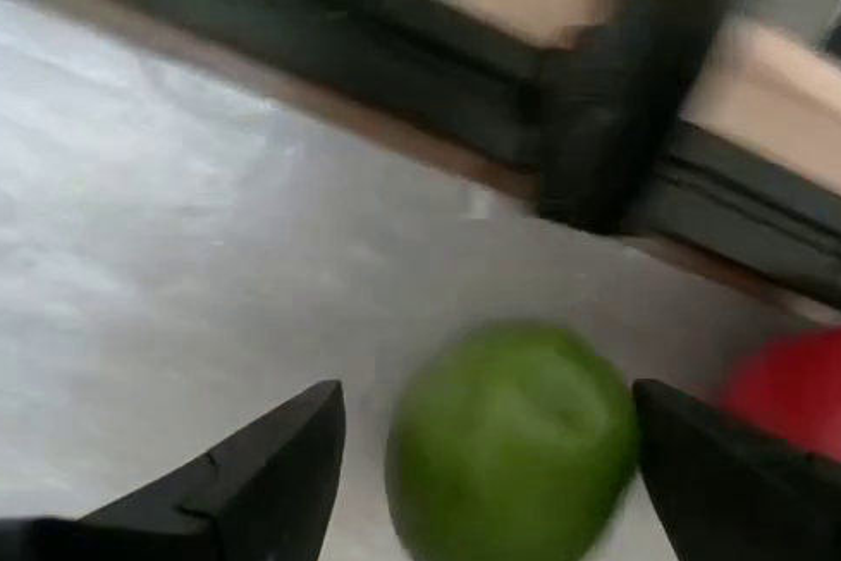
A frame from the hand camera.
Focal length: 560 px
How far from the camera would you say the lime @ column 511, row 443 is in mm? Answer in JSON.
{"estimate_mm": 88}
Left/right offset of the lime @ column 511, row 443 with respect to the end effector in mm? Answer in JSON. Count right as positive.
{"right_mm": 1}
